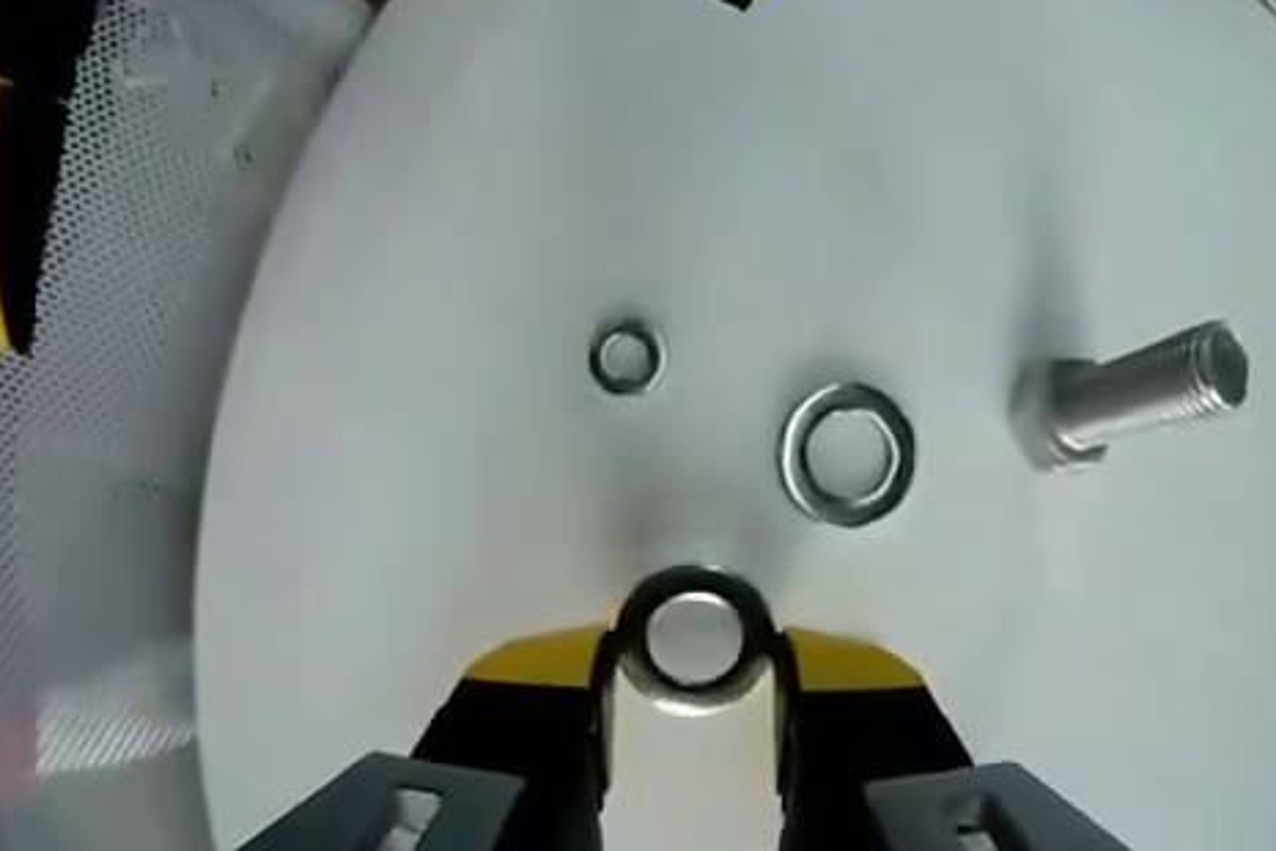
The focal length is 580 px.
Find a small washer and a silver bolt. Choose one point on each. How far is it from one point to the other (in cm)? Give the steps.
Small washer: at (849, 396), depth ~ 13.9 cm
Silver bolt: at (1074, 402), depth ~ 11.7 cm
Gap in the image plane ~ 5.4 cm
Depth gap = 13.9 - 11.7 = 2.2 cm
Total distance = sqrt(gap in the image plane**2 + depth gap**2) = sqrt(5.4**2 + 2.2**2) = 5.8 cm
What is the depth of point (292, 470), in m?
0.14
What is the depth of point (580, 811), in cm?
6.3
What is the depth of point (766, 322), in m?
0.14
